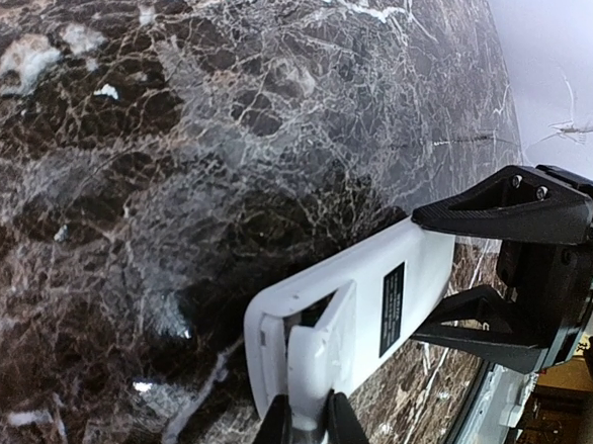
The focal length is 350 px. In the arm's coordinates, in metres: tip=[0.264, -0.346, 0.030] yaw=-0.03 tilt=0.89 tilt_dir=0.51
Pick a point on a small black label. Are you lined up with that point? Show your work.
Small black label: at (393, 283)
Spot straight below the gripper: (310, 407)
Error right in the picture ≈ 0.046 m
Error up in the picture ≈ 0.031 m
Picture right, in the arm's axes = (cos(yaw), sin(yaw)) = (cos(-0.03), sin(-0.03)) = (1.000, -0.030)
Picture up, in the arm's axes = (-sin(yaw), cos(yaw)) = (0.030, 1.000)
Move = error right · picture right + error up · picture up = 0.046 · (1.000, -0.030) + 0.031 · (0.030, 1.000) = (0.047, 0.030) m
New position = tip + move = (0.264, -0.346) + (0.047, 0.030) = (0.311, -0.316) m
Length of the move = √(0.047² + 0.030²) = 0.056 m
Lined up (within 0.02 m)? 0.056 ≥ 0.02, so no
